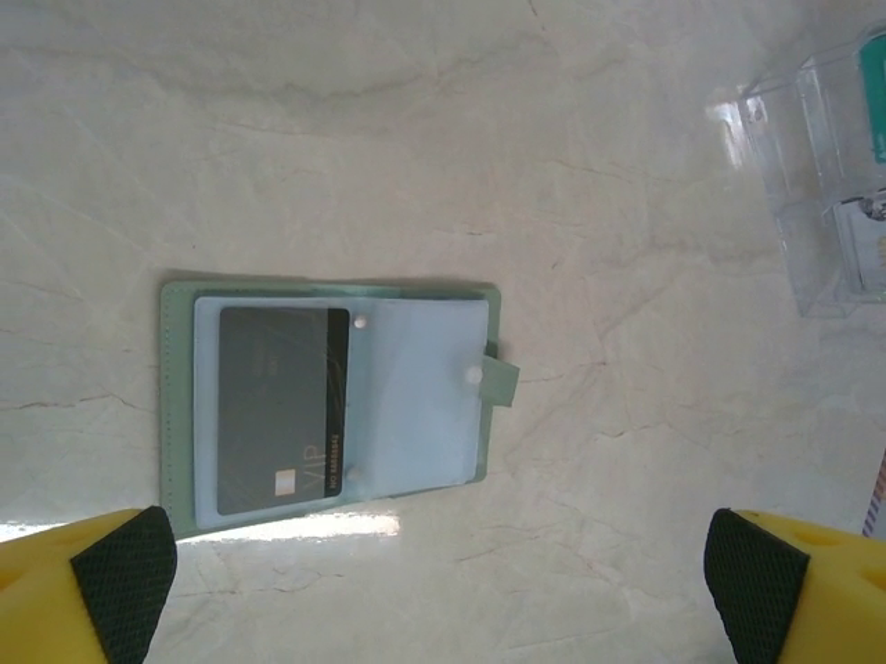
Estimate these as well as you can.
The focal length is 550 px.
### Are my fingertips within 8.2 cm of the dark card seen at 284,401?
no

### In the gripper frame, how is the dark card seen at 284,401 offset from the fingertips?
left by 6.3 cm; down by 5.3 cm; forward by 12.3 cm

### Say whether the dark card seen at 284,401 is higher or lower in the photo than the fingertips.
higher

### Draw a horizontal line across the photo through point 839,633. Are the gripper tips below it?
no

